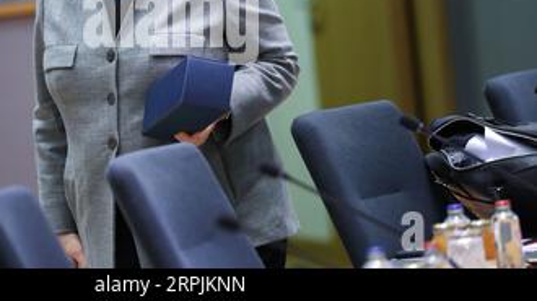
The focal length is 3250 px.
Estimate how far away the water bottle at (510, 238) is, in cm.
551.2
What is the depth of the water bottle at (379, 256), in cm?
522.5
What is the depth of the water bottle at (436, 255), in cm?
538.3
